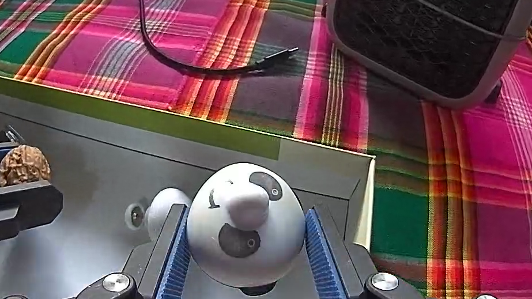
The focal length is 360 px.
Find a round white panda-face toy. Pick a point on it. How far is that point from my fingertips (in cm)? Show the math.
Where the fingertips would meet: pixel (248, 223), depth ≈ 12.9 cm
Round white panda-face toy: pixel (246, 223), depth ≈ 10.4 cm
Forward = object depth - fingertip depth = 10.4 - 12.9 = -2.5 cm
Right of the fingertips ≈ -0.1 cm
Down from the fingertips ≈ -0.7 cm
Total distance = √(forward² + right² + down²) = √((-2.5)² + (-0.1)² + (-0.7)²) = 2.6 cm
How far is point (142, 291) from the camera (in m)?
0.076
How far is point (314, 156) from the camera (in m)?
0.138
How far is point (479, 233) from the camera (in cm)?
14.4
